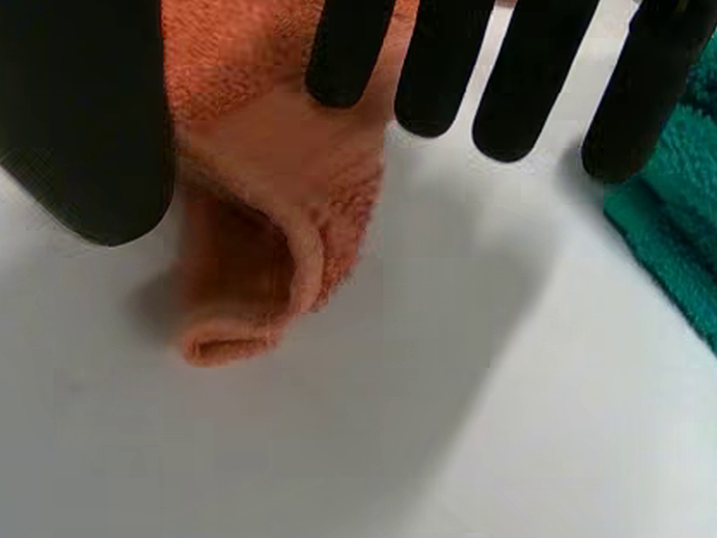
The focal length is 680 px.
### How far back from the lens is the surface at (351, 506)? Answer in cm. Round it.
Around 11 centimetres

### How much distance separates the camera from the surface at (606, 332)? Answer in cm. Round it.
Around 18 centimetres

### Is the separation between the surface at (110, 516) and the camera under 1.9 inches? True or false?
False

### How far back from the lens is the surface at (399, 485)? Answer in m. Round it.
Around 0.12 metres

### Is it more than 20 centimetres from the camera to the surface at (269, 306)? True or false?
False

